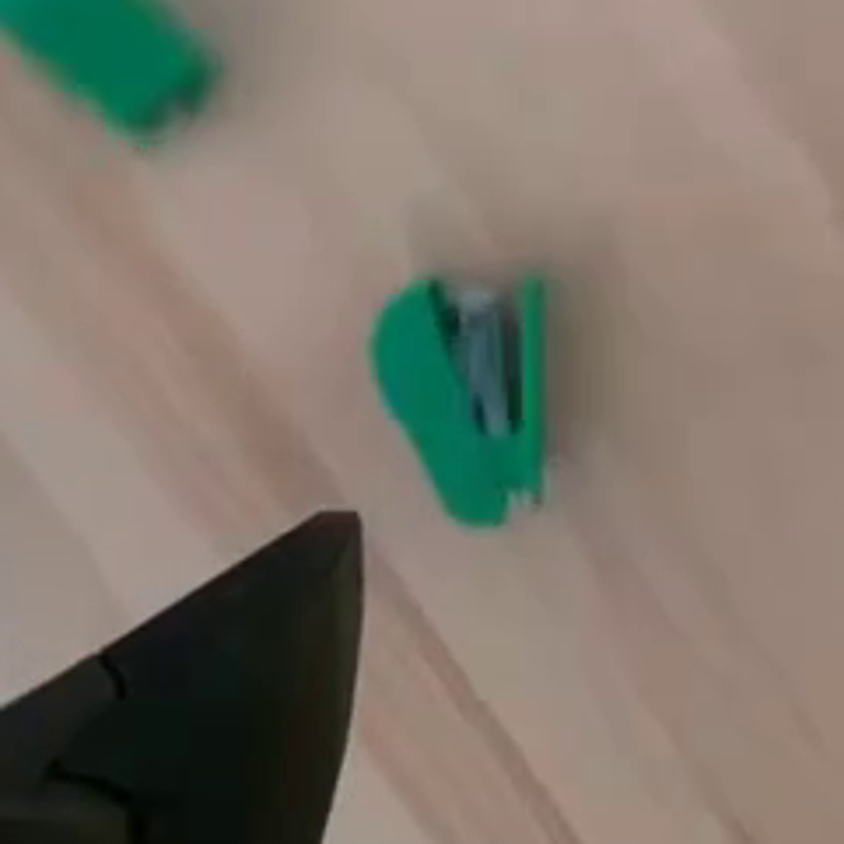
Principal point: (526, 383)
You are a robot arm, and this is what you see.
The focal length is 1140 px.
Q1. Report x, y, z in meters for the small green stapler, relative to the camera, with axes x forward, y left, z up.
A1. (0.174, 0.009, -0.003)

